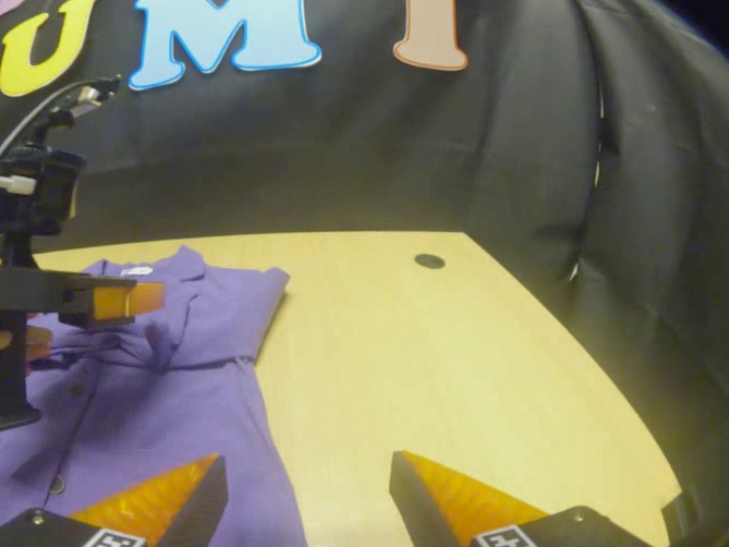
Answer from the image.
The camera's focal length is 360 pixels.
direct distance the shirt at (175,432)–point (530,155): 75 cm.
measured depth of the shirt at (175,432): 22 cm.
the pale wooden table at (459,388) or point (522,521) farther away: The pale wooden table at (459,388).
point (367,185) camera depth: 64 cm.
